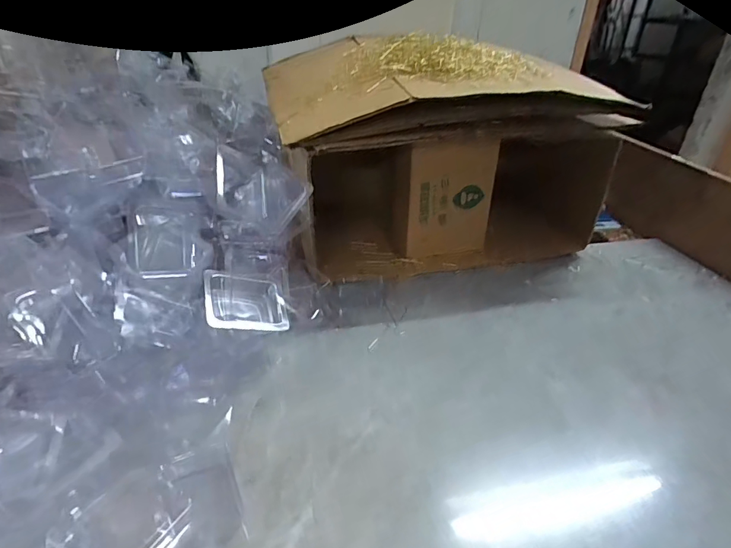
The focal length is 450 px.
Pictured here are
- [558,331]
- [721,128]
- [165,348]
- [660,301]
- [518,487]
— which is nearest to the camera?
[518,487]

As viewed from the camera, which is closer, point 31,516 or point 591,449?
point 31,516

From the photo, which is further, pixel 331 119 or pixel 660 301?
pixel 660 301

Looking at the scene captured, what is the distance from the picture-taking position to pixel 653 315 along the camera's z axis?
69.3 centimetres

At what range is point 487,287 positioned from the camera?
748mm

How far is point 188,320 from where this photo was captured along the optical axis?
0.517m

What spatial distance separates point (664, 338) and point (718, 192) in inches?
15.54

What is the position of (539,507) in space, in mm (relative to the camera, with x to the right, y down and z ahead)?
(158, 213, 411)

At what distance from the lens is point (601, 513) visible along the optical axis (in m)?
0.407

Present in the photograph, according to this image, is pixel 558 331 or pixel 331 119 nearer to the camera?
pixel 331 119

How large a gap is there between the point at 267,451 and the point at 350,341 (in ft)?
0.613

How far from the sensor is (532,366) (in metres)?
0.579

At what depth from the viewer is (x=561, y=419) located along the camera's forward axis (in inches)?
20.09

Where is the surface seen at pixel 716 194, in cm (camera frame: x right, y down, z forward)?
(66.6, -15.1, 85.8)

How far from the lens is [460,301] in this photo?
706mm

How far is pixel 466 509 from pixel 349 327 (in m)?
0.280

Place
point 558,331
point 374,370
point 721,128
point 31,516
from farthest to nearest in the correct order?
point 721,128, point 558,331, point 374,370, point 31,516

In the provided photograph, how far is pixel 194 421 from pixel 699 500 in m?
0.502

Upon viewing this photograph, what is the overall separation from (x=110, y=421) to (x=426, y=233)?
0.527 metres

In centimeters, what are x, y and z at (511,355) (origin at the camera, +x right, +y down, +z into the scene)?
(19.4, 10.8, 60.0)

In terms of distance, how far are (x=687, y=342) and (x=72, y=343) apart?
2.489 ft

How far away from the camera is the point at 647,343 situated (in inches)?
25.22

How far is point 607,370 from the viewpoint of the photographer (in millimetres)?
587
